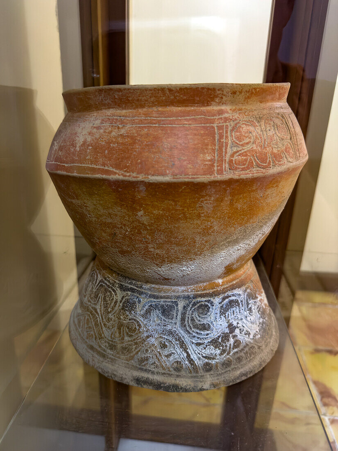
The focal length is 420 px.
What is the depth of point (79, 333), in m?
0.51
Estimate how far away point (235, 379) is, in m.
0.46
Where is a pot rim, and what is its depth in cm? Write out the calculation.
Pixel: (174, 95)
Edge pixels: (64, 99), (287, 91)
Size in the image = √((287 - 64)² + (99 - 91)²) = 223 px
True size ≈ 19.5 cm
Depth = focal length · true size / size in the image = 420 · 19.5 / 223 = 36.7 cm
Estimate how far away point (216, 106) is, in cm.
36.9
